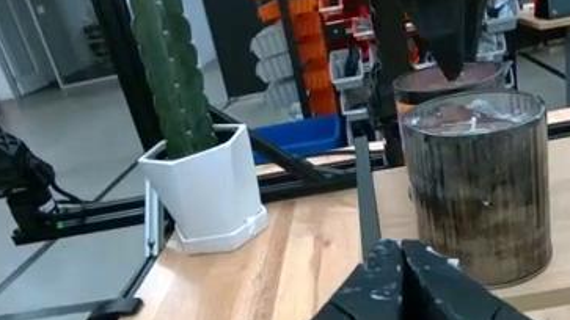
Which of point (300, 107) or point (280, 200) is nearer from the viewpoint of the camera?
point (280, 200)

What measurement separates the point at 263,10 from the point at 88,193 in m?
1.694

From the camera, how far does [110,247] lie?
2.928m

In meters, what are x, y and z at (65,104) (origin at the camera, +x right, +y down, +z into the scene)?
(-2.233, -0.567, 5.547)

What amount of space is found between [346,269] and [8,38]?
573.7 centimetres

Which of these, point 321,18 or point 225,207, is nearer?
point 225,207

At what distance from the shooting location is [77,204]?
0.910 meters

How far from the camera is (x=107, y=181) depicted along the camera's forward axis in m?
3.643

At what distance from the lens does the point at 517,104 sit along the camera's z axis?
27.6 cm

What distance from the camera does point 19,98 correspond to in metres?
5.716

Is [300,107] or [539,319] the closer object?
[539,319]

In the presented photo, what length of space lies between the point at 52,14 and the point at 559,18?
483.3 centimetres

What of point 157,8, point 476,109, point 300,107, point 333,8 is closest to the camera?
point 476,109

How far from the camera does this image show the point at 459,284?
79 millimetres

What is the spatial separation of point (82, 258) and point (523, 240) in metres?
2.943

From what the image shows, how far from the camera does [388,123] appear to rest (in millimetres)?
730

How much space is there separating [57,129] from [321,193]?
4.839 meters

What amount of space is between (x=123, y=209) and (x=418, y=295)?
843 mm

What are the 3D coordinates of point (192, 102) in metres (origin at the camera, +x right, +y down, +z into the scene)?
(-0.113, -0.071, 0.657)

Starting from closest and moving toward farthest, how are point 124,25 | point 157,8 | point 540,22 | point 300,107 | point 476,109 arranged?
1. point 476,109
2. point 157,8
3. point 124,25
4. point 540,22
5. point 300,107

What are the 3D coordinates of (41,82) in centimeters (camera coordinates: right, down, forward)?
(-248.3, -79.5, 559.6)

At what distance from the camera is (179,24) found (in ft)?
2.102

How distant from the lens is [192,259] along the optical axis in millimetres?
689
